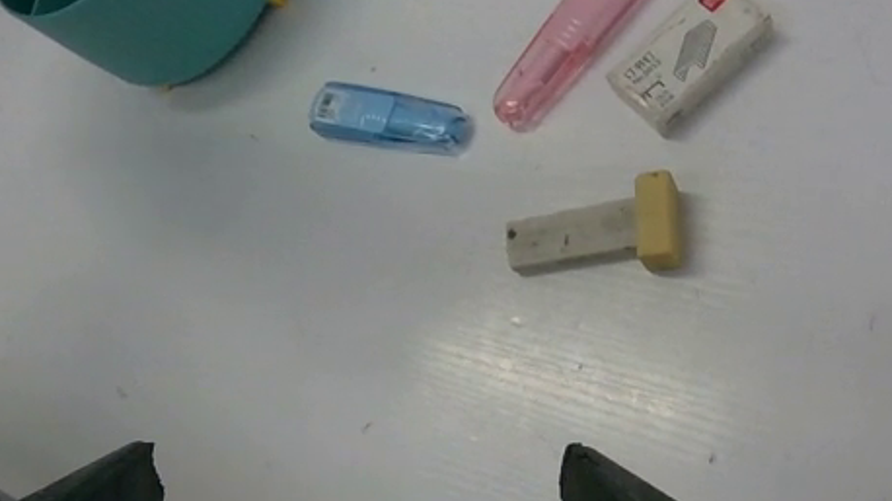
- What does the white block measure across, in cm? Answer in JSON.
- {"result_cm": 3.3}
